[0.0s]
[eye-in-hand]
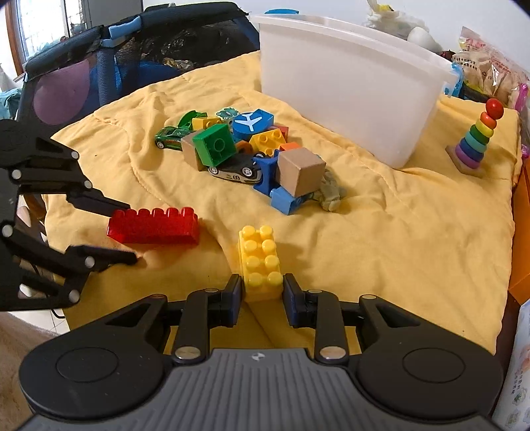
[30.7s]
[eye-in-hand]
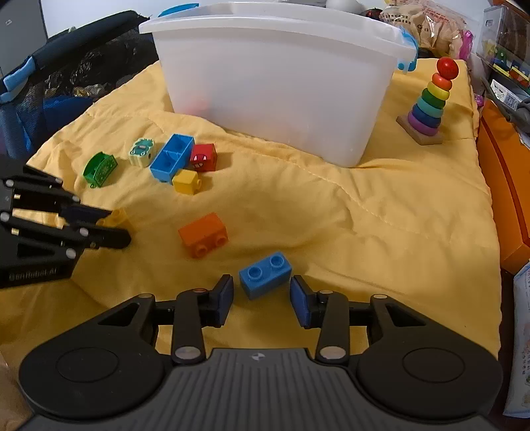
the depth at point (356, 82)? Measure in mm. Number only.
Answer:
155
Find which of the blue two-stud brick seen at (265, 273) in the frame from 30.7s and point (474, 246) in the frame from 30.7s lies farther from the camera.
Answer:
point (474, 246) in the frame from 30.7s
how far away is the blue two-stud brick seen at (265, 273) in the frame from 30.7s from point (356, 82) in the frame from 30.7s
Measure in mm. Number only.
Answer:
154
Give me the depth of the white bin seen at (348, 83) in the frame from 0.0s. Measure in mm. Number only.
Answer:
224
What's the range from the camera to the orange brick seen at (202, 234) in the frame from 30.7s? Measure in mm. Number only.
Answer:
168
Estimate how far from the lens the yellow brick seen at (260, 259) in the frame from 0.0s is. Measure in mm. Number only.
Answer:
143
